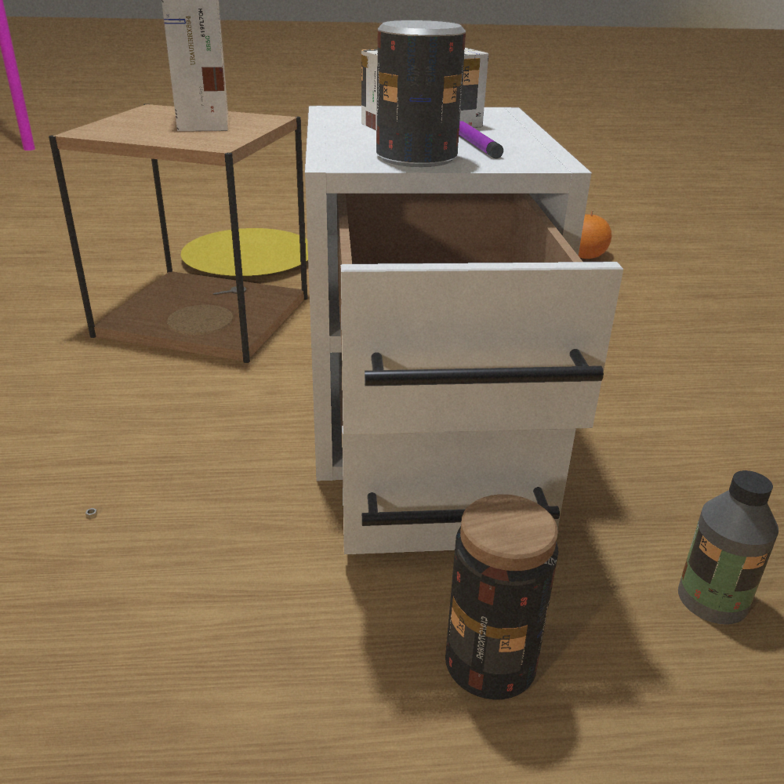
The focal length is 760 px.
In this image, the depth of the marker seen at (480,140) is roughly 0.710m.
Comparing the spot at (432,241) and the bottle seen at (730,550), the smaller distance from the camera belongs to the bottle seen at (730,550).
The nearer to the camera, of the jar seen at (500,595) and the can seen at (419,92), is the jar.
